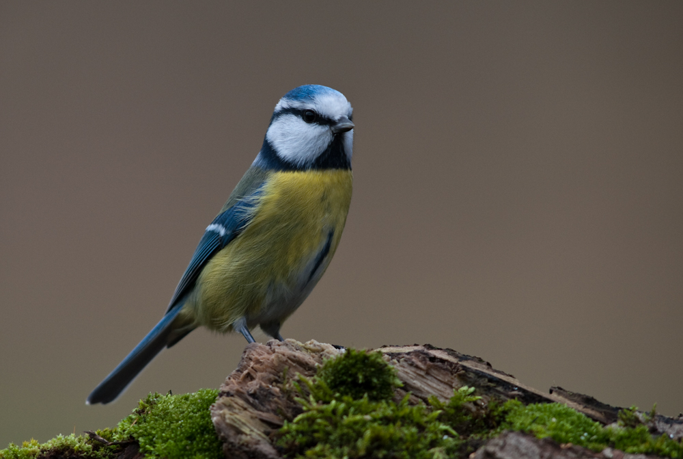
Estimate the camera's range to the blue tit.
8.7 inches

